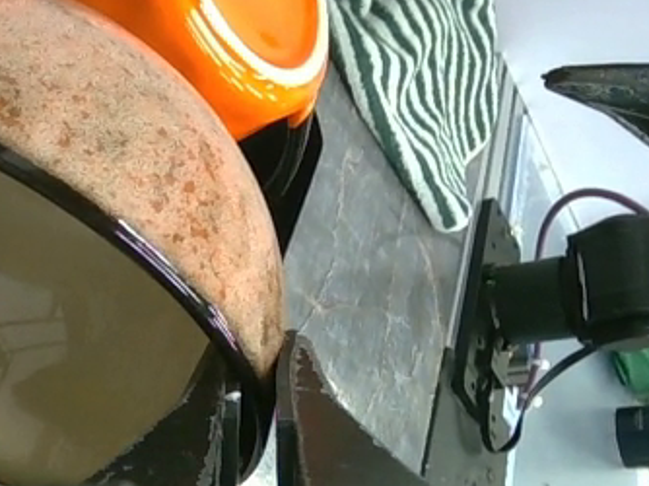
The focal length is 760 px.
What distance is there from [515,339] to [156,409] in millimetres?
449

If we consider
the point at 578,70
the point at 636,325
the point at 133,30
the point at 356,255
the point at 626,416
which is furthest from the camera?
the point at 626,416

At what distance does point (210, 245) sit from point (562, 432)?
2.206 ft

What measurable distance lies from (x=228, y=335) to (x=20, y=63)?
0.049 m

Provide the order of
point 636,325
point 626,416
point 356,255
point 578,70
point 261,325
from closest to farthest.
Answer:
point 261,325 → point 578,70 → point 356,255 → point 636,325 → point 626,416

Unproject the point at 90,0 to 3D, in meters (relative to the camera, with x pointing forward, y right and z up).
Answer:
(0.175, -0.055, 0.057)

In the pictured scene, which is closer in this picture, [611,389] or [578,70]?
[578,70]

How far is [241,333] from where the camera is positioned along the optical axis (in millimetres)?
115

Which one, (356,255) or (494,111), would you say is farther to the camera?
(494,111)

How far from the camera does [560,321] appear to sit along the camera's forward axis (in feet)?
1.838

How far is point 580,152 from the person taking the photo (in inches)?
34.17

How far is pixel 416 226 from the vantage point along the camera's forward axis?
1.753 feet

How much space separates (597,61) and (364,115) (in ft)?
1.296

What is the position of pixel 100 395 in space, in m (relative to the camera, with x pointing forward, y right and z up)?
(0.185, -0.056, -0.038)

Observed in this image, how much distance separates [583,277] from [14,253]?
1.433 ft

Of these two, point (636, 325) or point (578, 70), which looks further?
point (636, 325)

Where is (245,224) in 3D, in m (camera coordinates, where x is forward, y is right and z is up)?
(0.128, -0.013, 0.003)

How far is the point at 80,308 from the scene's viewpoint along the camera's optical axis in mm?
186

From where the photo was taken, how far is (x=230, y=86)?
18.3 centimetres

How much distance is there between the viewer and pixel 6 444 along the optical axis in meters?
0.187

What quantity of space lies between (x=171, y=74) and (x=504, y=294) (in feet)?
1.585

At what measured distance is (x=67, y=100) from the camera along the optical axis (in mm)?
106

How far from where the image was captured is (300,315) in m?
0.387
